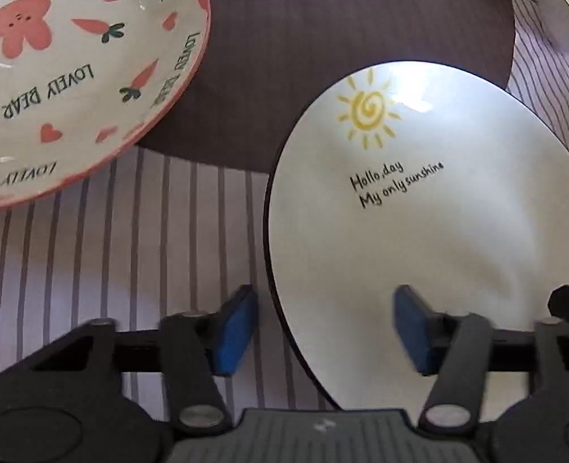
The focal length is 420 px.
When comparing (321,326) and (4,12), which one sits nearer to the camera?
(321,326)

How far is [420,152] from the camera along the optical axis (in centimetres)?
21.5

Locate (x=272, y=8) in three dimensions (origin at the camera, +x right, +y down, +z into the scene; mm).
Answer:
(-9, -137, 237)

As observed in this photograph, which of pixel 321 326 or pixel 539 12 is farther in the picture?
pixel 539 12

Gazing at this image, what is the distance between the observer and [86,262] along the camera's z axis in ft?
0.534

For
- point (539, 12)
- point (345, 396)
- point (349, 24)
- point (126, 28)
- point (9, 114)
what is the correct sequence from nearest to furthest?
point (345, 396) < point (9, 114) < point (126, 28) < point (349, 24) < point (539, 12)

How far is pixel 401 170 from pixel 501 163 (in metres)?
0.069

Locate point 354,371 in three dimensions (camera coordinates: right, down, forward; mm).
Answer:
(26, 53, 152)

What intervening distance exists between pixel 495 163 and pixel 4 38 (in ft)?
0.970

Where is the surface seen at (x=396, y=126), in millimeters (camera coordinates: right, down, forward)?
(58, -54, 211)

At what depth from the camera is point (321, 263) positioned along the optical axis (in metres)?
0.176

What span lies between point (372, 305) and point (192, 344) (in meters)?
0.109

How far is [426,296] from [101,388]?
0.517ft

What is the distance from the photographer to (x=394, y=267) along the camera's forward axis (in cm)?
19.2

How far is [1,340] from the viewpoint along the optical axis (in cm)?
14.2

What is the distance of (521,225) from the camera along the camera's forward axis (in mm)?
221

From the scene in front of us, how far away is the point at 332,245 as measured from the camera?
18.5 cm

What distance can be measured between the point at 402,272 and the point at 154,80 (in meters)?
0.146

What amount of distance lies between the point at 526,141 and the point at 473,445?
21.7 cm

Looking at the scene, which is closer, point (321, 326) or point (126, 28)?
point (321, 326)

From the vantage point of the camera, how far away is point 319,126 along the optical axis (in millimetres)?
181

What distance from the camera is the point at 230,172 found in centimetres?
19.1

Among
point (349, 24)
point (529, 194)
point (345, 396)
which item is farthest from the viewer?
point (349, 24)
